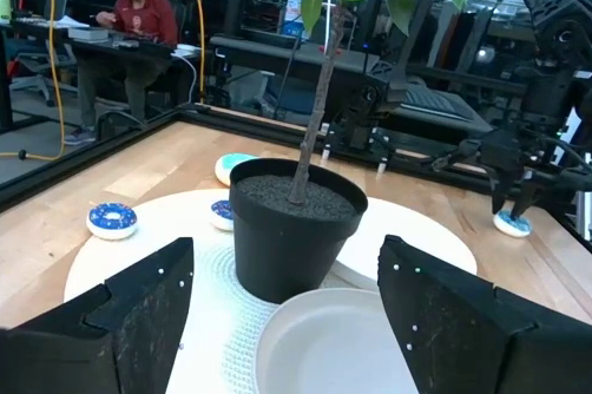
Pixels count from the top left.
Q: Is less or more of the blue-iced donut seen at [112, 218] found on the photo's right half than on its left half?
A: Less
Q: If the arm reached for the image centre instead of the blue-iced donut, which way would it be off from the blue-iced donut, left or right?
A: Right
